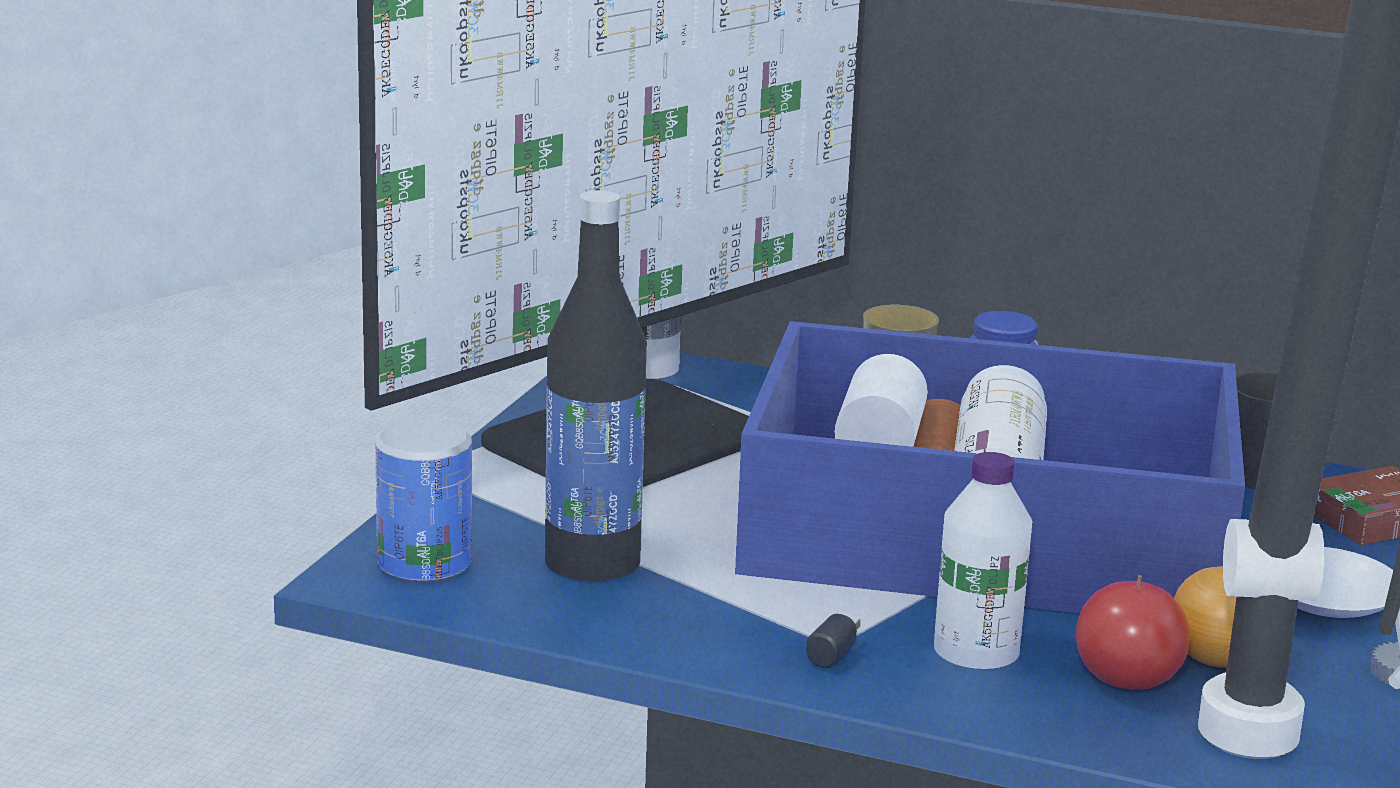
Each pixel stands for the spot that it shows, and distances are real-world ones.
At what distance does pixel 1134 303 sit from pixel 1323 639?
2.045ft

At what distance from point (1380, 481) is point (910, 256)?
0.590 m

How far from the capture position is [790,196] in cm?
214.8

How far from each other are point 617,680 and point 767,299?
0.847m

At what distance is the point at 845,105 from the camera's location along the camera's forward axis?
2.167 metres

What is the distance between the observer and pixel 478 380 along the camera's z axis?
427.4 cm

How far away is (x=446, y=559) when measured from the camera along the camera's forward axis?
1817 mm

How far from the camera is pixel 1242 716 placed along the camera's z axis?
1.607 metres

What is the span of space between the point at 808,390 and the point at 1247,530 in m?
0.555

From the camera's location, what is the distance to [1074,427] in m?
2.022

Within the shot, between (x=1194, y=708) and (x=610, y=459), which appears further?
(x=610, y=459)

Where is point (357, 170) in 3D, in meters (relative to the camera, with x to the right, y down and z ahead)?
(-0.713, -0.465, 4.895)

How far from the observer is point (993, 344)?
2.009 m

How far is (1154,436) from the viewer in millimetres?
2012

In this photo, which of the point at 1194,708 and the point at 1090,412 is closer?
the point at 1194,708

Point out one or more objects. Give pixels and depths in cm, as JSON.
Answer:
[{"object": "box", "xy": [1362, 504], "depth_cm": 195.6}, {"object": "bottle", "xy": [595, 411], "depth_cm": 177.8}]

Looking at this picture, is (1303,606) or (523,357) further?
(523,357)

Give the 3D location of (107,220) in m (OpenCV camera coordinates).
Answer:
(-1.127, -0.330, 4.473)
